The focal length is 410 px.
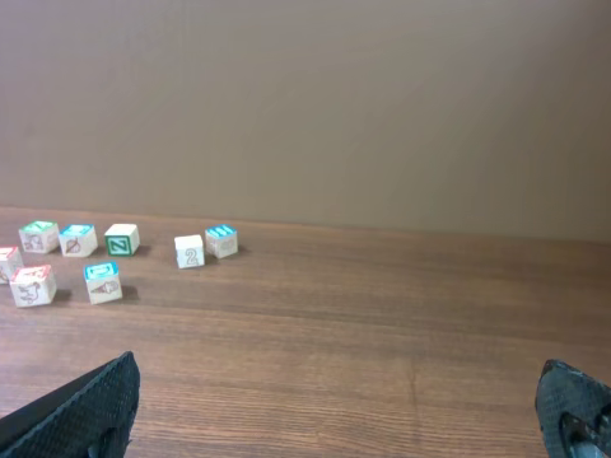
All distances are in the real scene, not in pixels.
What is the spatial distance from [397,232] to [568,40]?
345mm

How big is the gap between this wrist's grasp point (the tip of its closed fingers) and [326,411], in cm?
25.3

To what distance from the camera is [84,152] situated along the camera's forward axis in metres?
0.633

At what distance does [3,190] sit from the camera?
0.670 m

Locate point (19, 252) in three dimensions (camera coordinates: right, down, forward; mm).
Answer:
(-324, 27, 494)

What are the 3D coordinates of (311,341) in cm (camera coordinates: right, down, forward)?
(0.7, 10.8, 39.8)

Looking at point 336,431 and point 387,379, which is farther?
point 387,379

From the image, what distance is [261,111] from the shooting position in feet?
1.921

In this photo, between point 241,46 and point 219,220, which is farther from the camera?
point 219,220

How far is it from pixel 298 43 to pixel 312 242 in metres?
0.268

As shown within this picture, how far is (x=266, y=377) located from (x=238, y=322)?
8.1 cm

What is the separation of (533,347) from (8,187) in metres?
0.757

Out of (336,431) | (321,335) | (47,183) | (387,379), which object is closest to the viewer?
(336,431)

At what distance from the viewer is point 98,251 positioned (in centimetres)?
55.1

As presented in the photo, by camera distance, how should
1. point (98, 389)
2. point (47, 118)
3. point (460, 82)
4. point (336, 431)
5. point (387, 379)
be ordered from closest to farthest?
point (98, 389), point (336, 431), point (387, 379), point (460, 82), point (47, 118)

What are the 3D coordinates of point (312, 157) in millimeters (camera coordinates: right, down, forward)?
(12, -105, 607)

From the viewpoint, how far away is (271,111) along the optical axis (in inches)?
23.01

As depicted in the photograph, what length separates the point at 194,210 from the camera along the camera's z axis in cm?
65.9

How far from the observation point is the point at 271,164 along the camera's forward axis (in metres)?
0.617

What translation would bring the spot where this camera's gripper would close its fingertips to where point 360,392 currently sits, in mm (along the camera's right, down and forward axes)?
(39, 102, 246)

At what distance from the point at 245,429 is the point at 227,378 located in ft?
0.180

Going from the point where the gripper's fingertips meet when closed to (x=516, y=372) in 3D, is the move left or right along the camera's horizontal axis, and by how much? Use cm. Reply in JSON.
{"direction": "right", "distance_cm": 18.5}

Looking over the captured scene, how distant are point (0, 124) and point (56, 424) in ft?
2.312

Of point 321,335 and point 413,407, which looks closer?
point 413,407

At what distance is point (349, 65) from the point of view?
0.550m

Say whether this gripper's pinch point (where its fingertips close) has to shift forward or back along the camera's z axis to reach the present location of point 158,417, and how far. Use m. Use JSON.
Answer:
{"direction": "forward", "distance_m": 0.223}

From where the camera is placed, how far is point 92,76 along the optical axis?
58.6 cm
